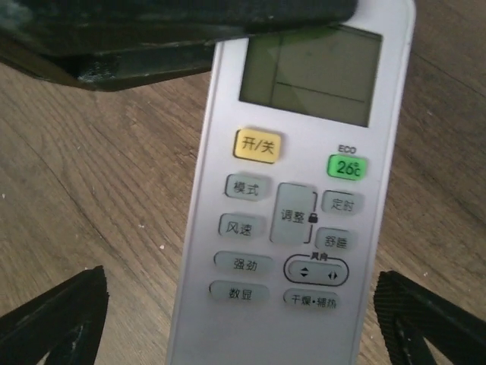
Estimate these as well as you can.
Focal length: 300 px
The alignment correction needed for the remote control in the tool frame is 0.013 m right and 0.036 m up.
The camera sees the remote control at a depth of 0.079 m.
